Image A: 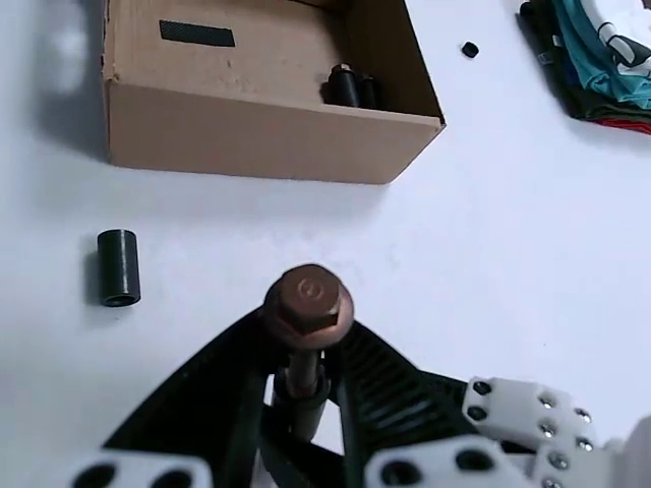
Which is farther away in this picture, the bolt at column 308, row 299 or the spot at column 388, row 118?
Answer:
spot at column 388, row 118
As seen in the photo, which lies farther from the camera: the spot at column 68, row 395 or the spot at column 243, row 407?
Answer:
spot at column 68, row 395
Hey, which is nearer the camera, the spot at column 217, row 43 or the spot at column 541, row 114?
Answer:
spot at column 217, row 43
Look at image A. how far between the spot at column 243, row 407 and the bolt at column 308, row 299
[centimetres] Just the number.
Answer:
2.9
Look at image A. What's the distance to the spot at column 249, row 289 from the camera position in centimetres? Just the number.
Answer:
25.7
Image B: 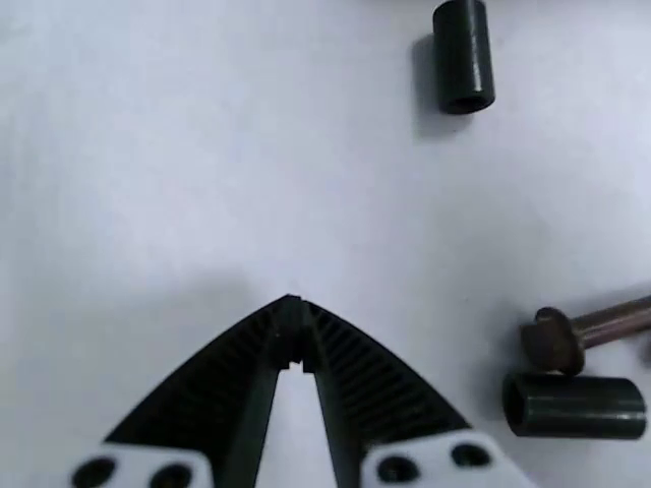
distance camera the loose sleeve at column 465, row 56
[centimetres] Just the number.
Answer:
15.3
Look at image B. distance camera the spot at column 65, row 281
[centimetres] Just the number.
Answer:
15.1
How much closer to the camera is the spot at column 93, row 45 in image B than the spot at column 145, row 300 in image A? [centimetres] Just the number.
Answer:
6.5
